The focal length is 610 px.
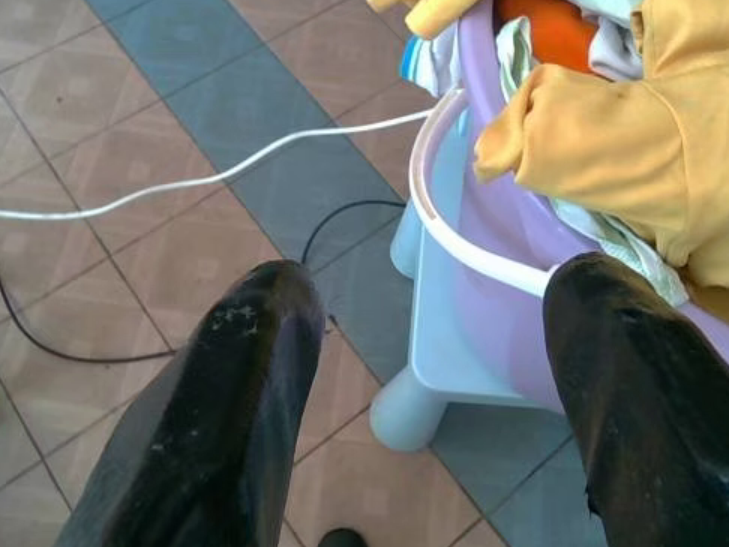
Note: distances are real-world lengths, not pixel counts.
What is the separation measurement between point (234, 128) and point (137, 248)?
0.754 feet

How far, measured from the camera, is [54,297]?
0.86m

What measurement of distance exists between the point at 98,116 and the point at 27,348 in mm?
360

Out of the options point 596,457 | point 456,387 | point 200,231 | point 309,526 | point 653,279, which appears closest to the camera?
point 596,457

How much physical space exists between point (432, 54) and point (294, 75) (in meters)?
0.68

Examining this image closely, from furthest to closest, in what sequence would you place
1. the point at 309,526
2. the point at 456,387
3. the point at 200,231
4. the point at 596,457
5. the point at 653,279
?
the point at 200,231, the point at 309,526, the point at 456,387, the point at 653,279, the point at 596,457

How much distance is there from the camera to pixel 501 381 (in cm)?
48.4

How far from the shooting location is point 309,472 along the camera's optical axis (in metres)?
0.77

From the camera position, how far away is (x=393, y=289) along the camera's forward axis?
0.85 m

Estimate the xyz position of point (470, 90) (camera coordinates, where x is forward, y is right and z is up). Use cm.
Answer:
(24.2, 4.3, 7.4)

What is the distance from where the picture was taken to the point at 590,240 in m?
0.20

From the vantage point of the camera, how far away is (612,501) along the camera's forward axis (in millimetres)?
78

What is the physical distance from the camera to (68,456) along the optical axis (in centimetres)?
79.0

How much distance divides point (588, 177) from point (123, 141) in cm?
88.1

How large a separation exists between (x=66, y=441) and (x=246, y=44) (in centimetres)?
63.9

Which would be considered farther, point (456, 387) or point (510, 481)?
point (510, 481)

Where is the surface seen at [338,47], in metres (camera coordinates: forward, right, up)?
(0.972, -0.043, 0.365)

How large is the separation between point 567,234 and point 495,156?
0.04 meters

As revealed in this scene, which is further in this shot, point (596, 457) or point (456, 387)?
point (456, 387)

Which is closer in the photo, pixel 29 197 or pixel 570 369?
pixel 570 369

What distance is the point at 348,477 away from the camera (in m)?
0.77

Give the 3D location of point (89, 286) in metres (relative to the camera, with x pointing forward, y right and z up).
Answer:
(0.860, -0.381, -0.019)

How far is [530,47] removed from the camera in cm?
23.1
